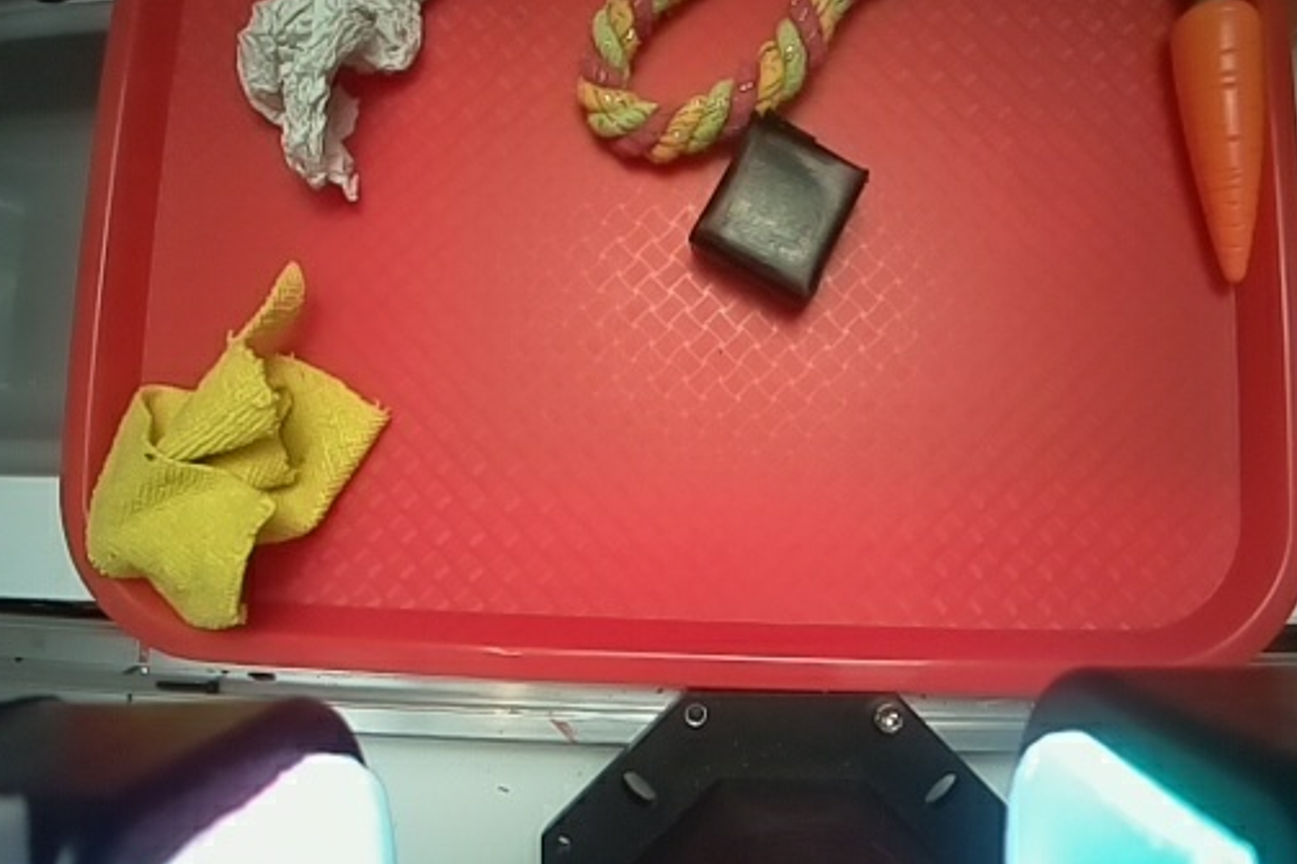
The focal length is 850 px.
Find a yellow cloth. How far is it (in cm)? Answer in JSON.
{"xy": [223, 473], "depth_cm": 25.8}
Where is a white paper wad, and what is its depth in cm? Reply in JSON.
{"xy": [326, 42], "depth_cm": 27.0}
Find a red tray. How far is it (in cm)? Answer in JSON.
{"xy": [919, 488], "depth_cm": 28.0}
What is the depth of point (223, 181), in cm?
29.6
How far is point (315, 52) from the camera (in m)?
0.269
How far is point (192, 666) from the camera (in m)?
0.286
